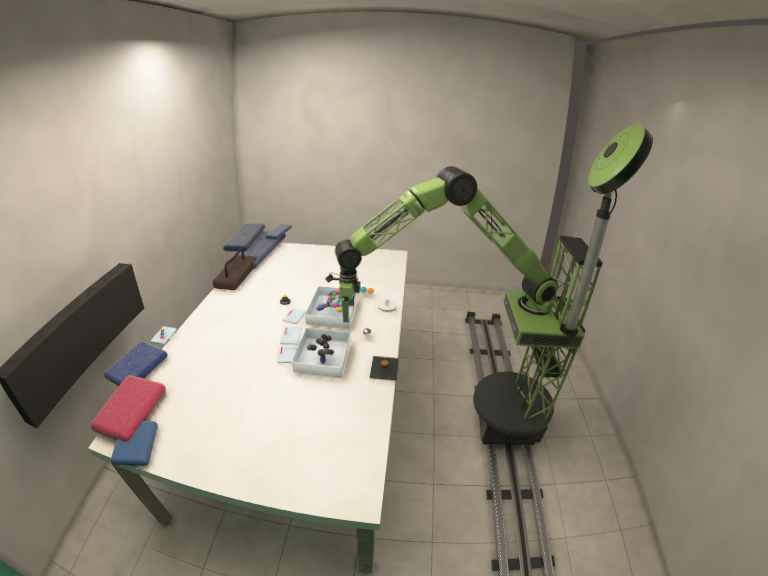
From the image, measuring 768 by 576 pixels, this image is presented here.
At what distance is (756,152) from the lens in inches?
39.01

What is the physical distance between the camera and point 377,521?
956 mm

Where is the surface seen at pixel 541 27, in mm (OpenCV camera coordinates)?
(1308, -2163, 2422)

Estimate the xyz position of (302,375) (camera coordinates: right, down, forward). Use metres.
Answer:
(-0.333, 0.358, 1.491)

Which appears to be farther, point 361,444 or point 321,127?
point 321,127

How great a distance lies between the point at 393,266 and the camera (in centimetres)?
237.6

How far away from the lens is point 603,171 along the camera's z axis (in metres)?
1.137

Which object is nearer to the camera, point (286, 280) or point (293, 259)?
point (286, 280)

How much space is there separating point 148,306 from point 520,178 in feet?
10.197

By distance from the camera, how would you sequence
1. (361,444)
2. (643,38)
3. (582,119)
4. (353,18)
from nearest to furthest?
(361,444) < (643,38) < (353,18) < (582,119)

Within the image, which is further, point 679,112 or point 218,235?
point 218,235

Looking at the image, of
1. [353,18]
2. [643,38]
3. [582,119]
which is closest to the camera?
[643,38]

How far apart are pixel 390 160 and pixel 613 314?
2188 mm

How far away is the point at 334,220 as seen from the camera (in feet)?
11.334

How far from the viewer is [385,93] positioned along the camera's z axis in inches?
111.90

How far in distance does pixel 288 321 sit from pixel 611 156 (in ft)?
5.180

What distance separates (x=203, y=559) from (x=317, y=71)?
3448 mm

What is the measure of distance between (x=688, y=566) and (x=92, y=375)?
3.263 meters

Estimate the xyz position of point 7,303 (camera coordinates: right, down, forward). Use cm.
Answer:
(-162.0, 6.7, 104.4)

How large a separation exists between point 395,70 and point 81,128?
92.28 inches

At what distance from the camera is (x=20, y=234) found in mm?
1094

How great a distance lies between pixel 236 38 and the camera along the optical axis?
264.5cm

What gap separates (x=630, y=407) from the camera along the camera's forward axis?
1.974m
